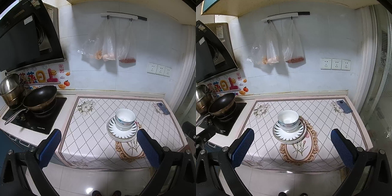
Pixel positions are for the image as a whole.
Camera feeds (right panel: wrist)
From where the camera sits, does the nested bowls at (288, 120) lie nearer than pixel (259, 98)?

yes

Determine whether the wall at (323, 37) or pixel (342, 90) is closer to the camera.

the wall at (323, 37)

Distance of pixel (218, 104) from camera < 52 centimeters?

no

